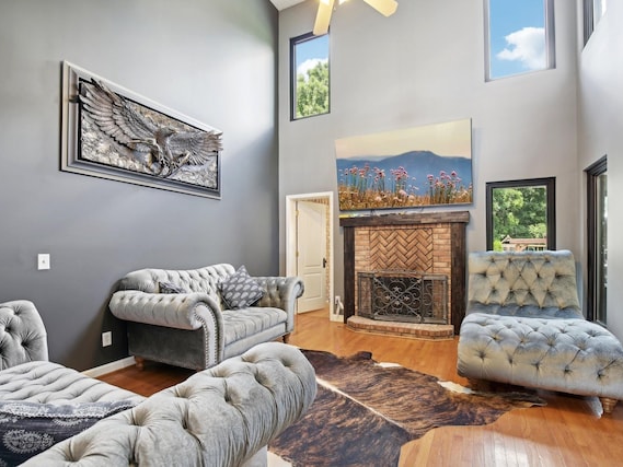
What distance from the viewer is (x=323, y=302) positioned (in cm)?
600

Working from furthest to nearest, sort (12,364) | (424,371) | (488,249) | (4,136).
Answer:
(488,249) > (424,371) > (4,136) > (12,364)

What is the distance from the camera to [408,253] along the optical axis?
4.49 meters

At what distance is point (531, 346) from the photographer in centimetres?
230

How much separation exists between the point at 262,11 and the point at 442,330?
540 centimetres

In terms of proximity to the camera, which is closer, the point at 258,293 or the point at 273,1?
the point at 258,293

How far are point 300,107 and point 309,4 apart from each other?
1.65 meters

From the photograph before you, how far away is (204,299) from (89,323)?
43.6 inches

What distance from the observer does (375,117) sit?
193 inches

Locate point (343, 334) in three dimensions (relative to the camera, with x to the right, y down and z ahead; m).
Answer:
(0.41, 1.31, 4.27)

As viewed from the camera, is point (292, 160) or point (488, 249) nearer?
point (488, 249)

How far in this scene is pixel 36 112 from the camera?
251 centimetres

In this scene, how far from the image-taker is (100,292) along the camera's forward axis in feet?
9.44

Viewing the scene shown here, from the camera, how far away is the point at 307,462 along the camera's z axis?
1717 mm

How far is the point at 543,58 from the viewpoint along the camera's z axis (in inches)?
160

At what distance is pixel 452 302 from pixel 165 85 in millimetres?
4241

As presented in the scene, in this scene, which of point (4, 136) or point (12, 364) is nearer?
point (12, 364)

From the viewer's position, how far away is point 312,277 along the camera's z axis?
5.75 meters

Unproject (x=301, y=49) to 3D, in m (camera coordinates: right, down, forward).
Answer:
(-0.17, -3.15, 5.61)

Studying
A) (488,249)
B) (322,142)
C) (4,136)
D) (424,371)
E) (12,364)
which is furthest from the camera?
(322,142)

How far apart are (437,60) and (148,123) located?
380cm

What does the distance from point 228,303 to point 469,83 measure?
415cm

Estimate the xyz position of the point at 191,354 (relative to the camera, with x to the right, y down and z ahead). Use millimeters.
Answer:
(-971, 981, 2645)
